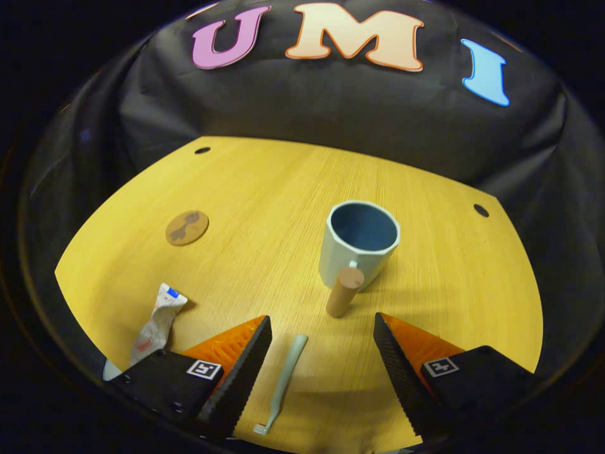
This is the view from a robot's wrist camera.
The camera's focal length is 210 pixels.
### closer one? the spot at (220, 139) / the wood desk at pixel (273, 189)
wood desk at pixel (273, 189)

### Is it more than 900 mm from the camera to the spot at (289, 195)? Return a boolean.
false

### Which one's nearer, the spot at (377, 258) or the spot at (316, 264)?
spot at (377, 258)

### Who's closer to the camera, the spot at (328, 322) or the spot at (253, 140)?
spot at (328, 322)

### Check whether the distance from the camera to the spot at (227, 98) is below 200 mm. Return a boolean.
false

